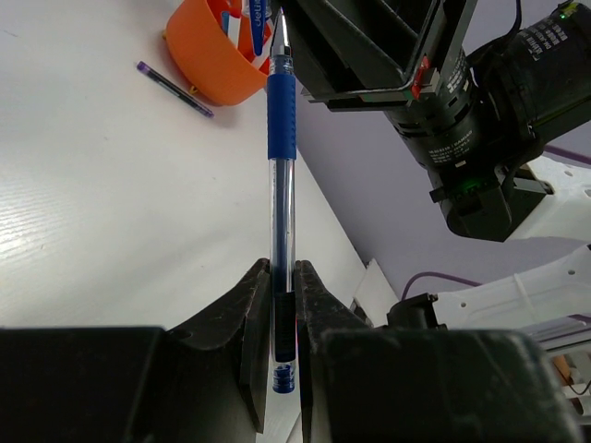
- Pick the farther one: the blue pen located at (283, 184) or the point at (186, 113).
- The point at (186, 113) is deeper.
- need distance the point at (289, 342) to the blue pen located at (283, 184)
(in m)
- I'd say 0.055 m.
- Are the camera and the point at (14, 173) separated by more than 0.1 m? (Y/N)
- Y
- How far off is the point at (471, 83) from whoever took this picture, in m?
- Around 0.214 m.
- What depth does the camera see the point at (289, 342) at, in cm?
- About 12.7 cm.
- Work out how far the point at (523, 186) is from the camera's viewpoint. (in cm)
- Approximately 26.4 cm.
